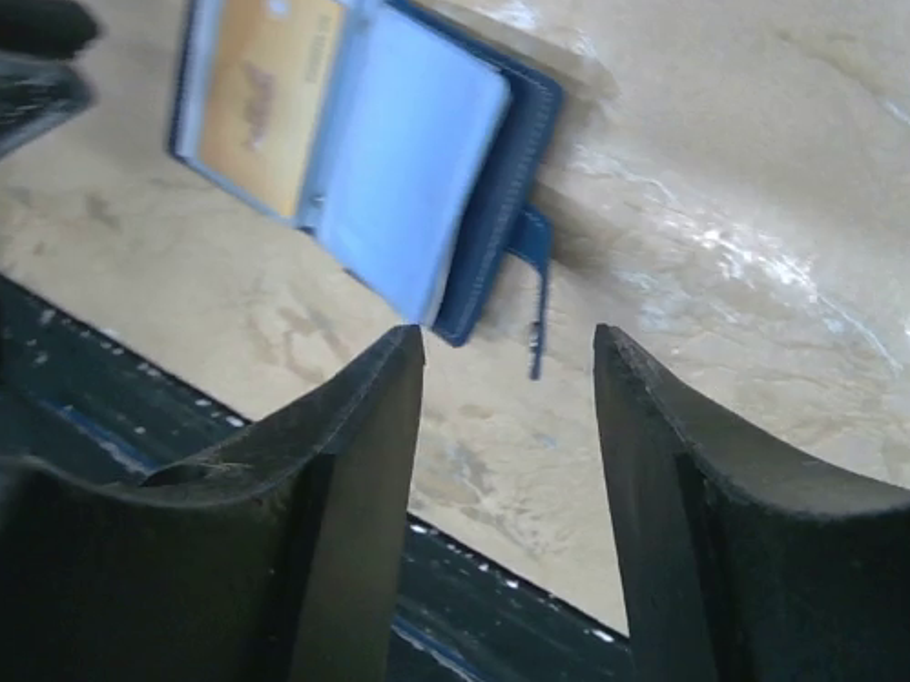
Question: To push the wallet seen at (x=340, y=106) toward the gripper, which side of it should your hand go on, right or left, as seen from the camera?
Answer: left

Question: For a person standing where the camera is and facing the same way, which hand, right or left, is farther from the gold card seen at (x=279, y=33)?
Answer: right

